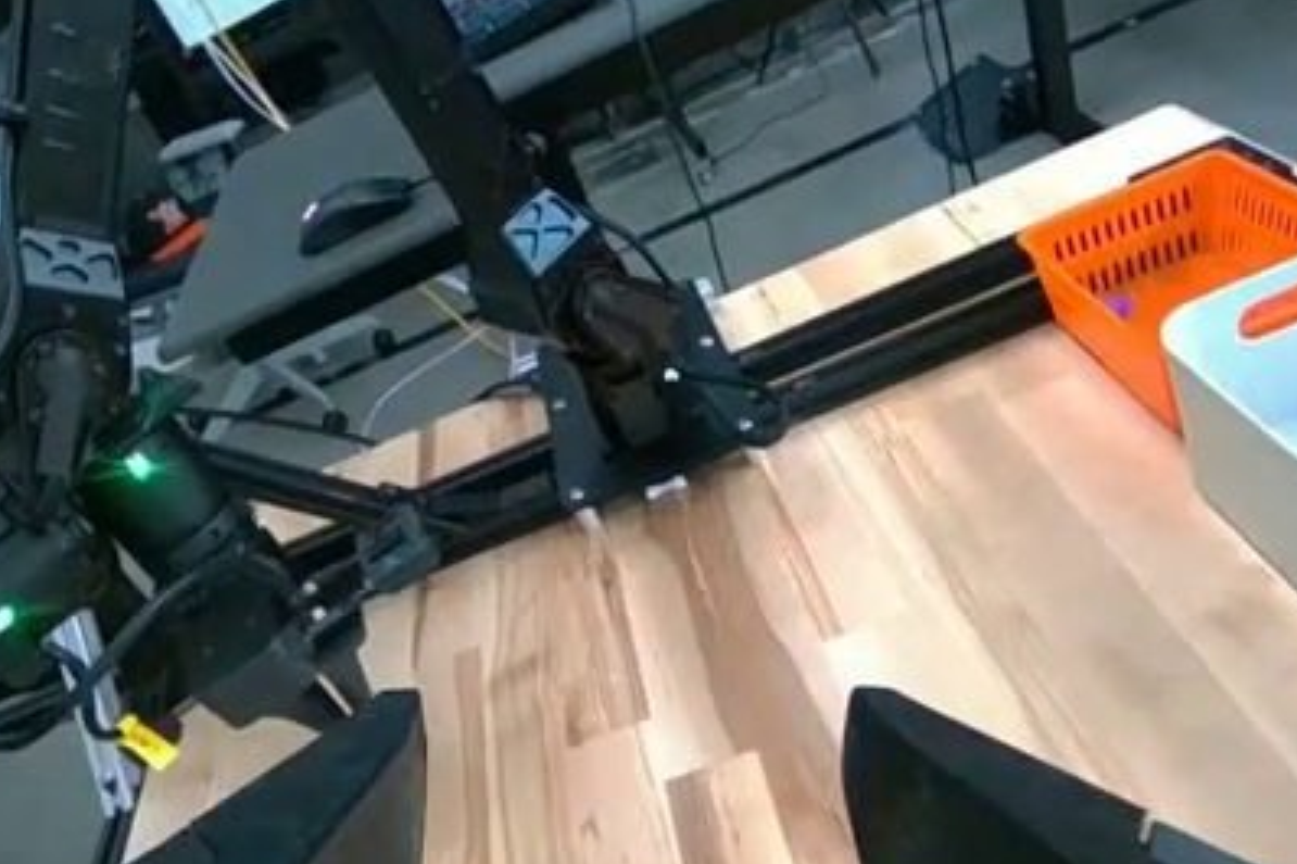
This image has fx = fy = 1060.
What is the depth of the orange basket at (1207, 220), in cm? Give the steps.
True size: about 12.7 cm
Edge pixels: (1085, 346), (1253, 164)
Size in the image = sqrt((1253 - 1085)^2 + (346 - 164)^2) = 248 px
Depth = focal length * true size / size in the image = 1060 * 12.7 / 248 = 54.3 cm
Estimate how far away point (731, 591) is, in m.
0.551
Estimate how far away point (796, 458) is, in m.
0.611
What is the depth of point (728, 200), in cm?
280.7
